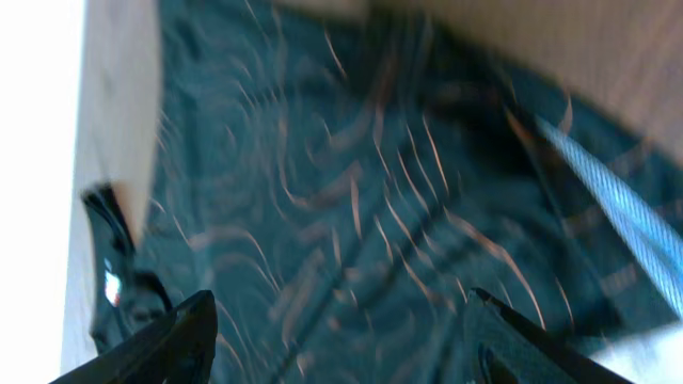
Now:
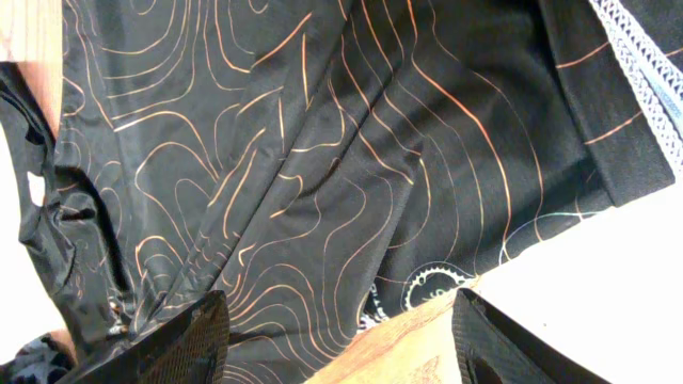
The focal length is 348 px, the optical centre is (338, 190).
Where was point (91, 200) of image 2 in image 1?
[160, 301]
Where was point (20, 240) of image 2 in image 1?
[90, 333]
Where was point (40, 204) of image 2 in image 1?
[113, 301]
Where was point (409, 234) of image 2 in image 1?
[455, 353]
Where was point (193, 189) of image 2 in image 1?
[255, 297]
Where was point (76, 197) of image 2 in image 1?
[148, 298]
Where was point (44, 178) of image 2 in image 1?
[120, 279]
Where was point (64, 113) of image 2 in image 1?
[146, 226]
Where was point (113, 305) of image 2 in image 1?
out of view
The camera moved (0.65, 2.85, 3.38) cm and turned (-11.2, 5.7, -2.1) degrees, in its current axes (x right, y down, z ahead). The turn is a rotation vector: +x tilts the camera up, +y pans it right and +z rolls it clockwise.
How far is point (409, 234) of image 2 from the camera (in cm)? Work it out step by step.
Same point in image 1: (455, 353)
Lens distortion: small
With the camera's turn undone = (455, 353) rotated by (11.2, -5.7, 2.1) degrees = (407, 276)
Shift in y = 276 − 234 = 42 px
Pixels from centre = 276 − 190 = 86 px
Depth = (focal length × move down − pixels from centre × move ahead) ÷ shift = (348 × 2.85 − 86 × 3.38) ÷ 42 = (991.8 − 290.68) ÷ 42 = 701.12 ÷ 42 = 16.7 cm
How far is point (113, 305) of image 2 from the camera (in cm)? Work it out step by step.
Same point in image 1: out of view, so can't triangulate
Depth ≈ 37.2 cm
